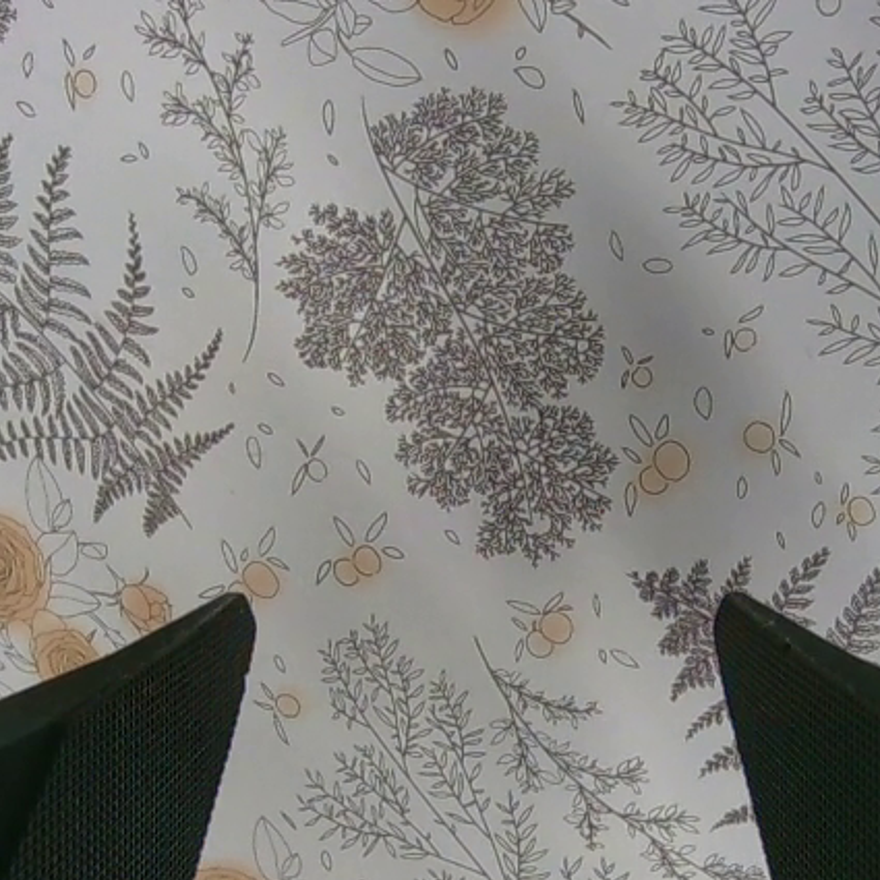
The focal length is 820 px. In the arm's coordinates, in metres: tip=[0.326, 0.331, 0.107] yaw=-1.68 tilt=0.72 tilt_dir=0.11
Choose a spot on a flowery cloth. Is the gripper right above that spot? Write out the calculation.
Flowery cloth: at (473, 332)
Spot straight below the gripper: (545, 520)
Gap right in the picture: about -0.021 m
Gap up in the picture: about 0.053 m
Picture right, in the arm's axes = (cos(yaw), sin(yaw)) = (cos(-1.68), sin(-1.68)) = (-0.109, -0.994)
Picture up, in the arm's axes = (-sin(yaw), cos(yaw)) = (0.994, -0.109)
Move = gap right * picture right + gap up * picture up = -0.021 * (-0.109, -0.994) + 0.053 * (0.994, -0.109) = (0.055, 0.015) m
Goal = tip + move = (0.326, 0.331) + (0.055, 0.015) = (0.381, 0.346) m
Length of the move = sqrt(0.055^2 + 0.015^2) = 0.057 m
Lined up (within 0.02 m)? 0.057 >= 0.02, so no
